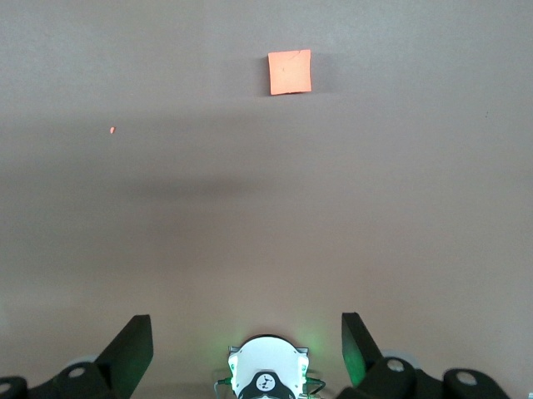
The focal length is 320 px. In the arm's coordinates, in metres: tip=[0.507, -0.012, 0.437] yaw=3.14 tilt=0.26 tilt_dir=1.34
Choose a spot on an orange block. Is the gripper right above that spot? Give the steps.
Orange block: pixel (289, 66)
Going straight down, the gripper lands at: (274, 144)
Error right in the image ≈ 0.024 m
Error up in the image ≈ 0.128 m
Image right, in the arm's axes = (cos(yaw), sin(yaw)) = (cos(3.14), sin(3.14)) = (-1.000, 0.002)
Image up, in the arm's axes = (-sin(yaw), cos(yaw)) = (-0.002, -1.000)
Move = error right × image right + error up × image up = 0.024 × (-1.000, 0.002) + 0.128 × (-0.002, -1.000) = (-0.024, -0.128) m
Goal = tip + move = (0.507, -0.012) + (-0.024, -0.128) = (0.483, -0.140) m
Length of the move = √((-0.024)² + (-0.128)²) = 0.130 m
Lined up (within 0.02 m)? 0.130 ≥ 0.02, so no
